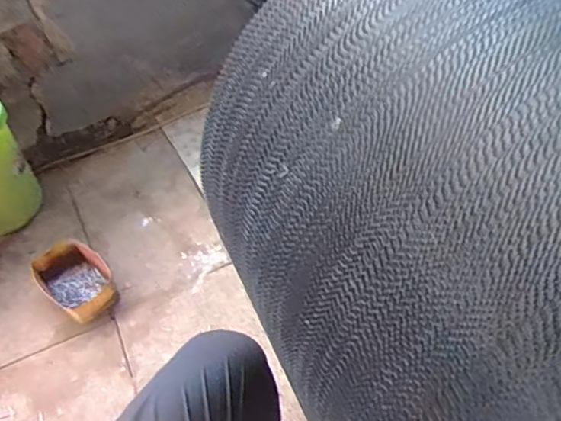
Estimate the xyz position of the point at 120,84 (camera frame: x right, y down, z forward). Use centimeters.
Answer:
(-40.0, -31.6, 143.9)

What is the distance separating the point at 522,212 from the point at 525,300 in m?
0.062

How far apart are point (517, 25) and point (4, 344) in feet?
3.499

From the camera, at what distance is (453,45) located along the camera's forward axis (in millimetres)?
494

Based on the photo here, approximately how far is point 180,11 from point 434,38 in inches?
41.03

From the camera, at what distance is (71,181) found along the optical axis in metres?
1.379

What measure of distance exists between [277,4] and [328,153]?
21.2cm

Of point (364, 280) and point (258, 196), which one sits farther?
point (258, 196)

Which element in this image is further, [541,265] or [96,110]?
[96,110]

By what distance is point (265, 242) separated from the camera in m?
0.599

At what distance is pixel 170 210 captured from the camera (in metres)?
1.307

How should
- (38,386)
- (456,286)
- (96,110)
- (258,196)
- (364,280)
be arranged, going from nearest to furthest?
(456,286) < (364,280) < (258,196) < (38,386) < (96,110)

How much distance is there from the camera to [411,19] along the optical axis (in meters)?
0.533

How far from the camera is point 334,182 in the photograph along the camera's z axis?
0.515m

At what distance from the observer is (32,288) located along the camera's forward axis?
1183mm

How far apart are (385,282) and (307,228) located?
109 millimetres

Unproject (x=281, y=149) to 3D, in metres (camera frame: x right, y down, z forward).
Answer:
(0.001, -0.062, 0.577)

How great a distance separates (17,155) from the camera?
1225mm

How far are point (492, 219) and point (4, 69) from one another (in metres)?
1.191

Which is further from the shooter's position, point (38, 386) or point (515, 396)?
point (38, 386)

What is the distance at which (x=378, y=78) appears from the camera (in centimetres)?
51.4

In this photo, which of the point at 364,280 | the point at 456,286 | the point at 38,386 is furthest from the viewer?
the point at 38,386

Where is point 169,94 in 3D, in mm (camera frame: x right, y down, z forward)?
(-289, -301, 1496)
